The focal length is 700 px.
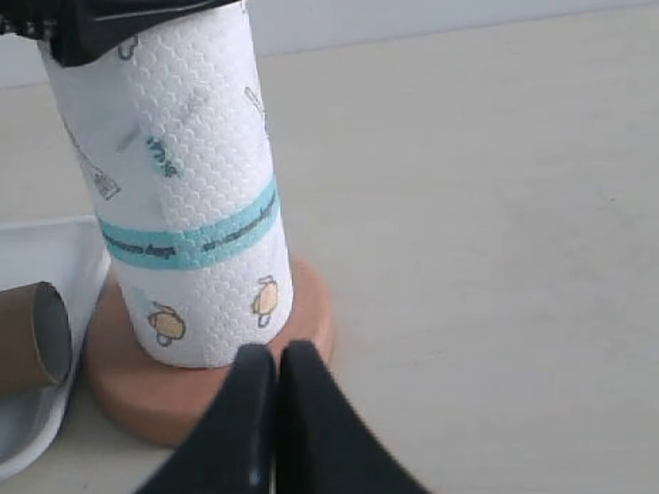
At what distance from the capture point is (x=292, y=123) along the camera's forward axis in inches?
21.90

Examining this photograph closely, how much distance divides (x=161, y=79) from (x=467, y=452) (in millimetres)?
201

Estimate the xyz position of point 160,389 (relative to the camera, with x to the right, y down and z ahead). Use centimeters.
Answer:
(-7.8, 6.6, 32.5)

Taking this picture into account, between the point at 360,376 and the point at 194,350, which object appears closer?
the point at 194,350

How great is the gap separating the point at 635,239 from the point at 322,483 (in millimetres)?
375

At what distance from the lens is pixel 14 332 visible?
31.1 cm

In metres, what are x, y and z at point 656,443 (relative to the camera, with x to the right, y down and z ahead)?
(0.135, 0.081, 0.308)

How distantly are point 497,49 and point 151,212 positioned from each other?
0.451m

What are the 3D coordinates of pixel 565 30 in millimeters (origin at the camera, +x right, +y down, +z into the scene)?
(211, -195, 639)

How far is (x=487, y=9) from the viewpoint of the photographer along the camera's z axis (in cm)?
65.2

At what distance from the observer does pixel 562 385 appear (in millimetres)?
335

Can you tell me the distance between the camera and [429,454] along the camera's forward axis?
0.312 meters

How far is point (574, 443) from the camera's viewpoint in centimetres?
31.1

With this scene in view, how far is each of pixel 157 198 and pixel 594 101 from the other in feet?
1.286

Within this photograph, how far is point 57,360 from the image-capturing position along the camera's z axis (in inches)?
12.88

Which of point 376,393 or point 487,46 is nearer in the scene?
point 376,393

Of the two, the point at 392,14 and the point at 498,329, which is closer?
the point at 498,329

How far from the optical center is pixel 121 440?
1.082 feet

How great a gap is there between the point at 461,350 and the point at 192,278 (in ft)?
0.474

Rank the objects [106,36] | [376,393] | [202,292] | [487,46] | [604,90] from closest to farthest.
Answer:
[106,36] → [202,292] → [376,393] → [604,90] → [487,46]

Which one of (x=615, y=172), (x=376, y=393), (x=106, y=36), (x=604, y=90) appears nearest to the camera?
(x=106, y=36)

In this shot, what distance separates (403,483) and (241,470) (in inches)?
0.70

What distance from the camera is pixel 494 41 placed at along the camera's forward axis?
63.8cm
